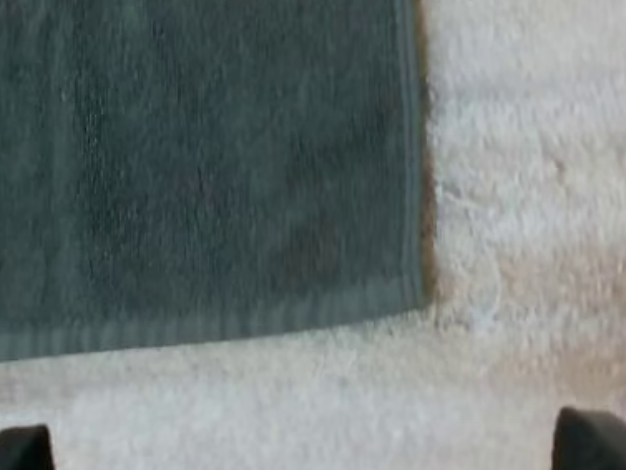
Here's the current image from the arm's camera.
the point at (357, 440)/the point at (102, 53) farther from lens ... the point at (102, 53)
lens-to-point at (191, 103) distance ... 38.0 cm
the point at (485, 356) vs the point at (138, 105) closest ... the point at (485, 356)
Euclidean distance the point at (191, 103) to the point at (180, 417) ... 11.7 cm
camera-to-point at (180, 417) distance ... 36.9 cm
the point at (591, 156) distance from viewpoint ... 32.4 cm
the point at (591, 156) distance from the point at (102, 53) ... 19.1 cm
